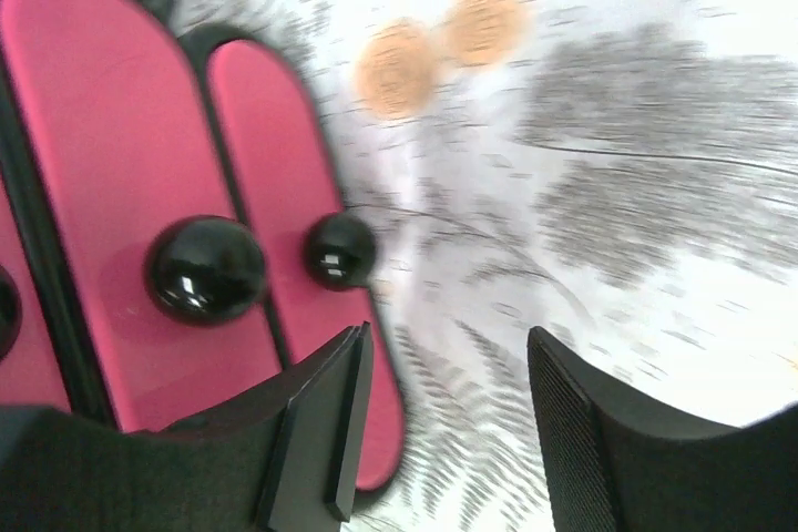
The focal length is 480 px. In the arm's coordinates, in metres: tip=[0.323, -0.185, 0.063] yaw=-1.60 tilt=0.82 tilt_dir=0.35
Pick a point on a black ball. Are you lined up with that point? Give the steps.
Black ball: pixel (205, 263)
Where the gripper would land, going straight down: (493, 302)
Gap right in the picture ≈ -0.047 m
Gap up in the picture ≈ 0.025 m
Picture right, in the arm's axes = (cos(yaw), sin(yaw)) = (cos(-1.60), sin(-1.60)) = (-0.029, -1.000)
Picture up, in the arm's axes = (-sin(yaw), cos(yaw)) = (1.000, -0.029)
Move = gap right × picture right + gap up × picture up = -0.047 × (-0.029, -1.000) + 0.025 × (1.000, -0.029) = (0.026, 0.046) m
Goal = tip + move = (0.323, -0.185) + (0.026, 0.046) = (0.349, -0.139) m
Length of the move = √(0.026² + 0.046²) = 0.053 m
Lined up (within 0.02 m)? 0.053 ≥ 0.02, so no
